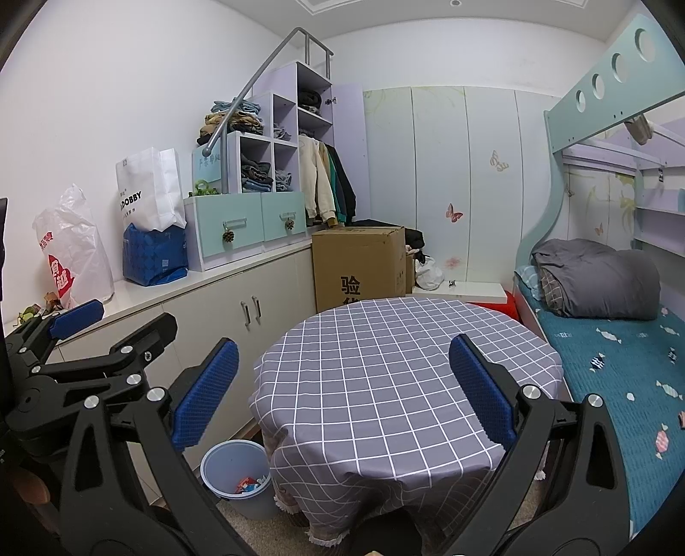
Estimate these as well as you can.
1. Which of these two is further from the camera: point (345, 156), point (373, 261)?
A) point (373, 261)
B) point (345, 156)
B
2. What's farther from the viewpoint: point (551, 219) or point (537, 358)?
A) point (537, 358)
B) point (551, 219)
B
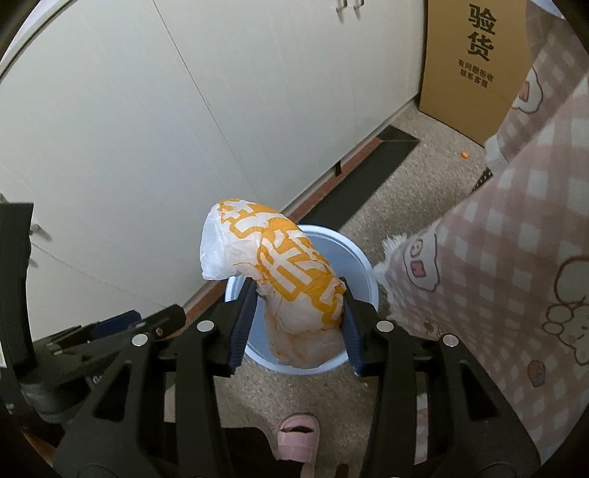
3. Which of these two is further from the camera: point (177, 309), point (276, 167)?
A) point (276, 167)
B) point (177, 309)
A
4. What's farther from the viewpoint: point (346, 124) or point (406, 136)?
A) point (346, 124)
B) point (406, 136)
B
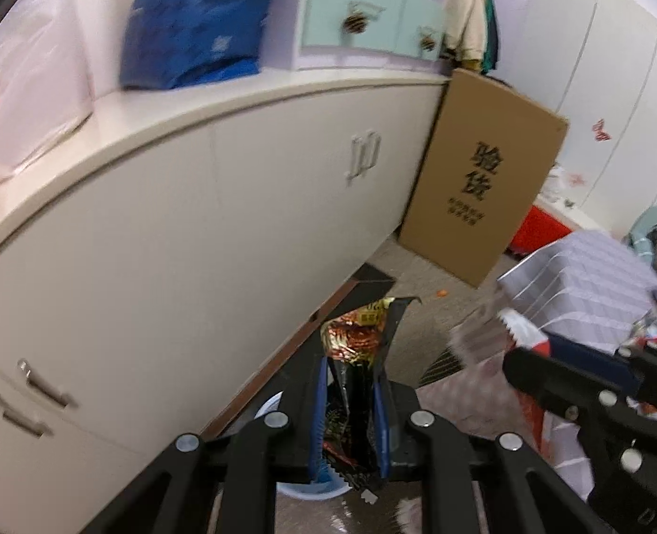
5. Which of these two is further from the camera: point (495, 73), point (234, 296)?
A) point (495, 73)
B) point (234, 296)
A
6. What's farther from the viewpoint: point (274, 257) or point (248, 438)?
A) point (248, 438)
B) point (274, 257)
B
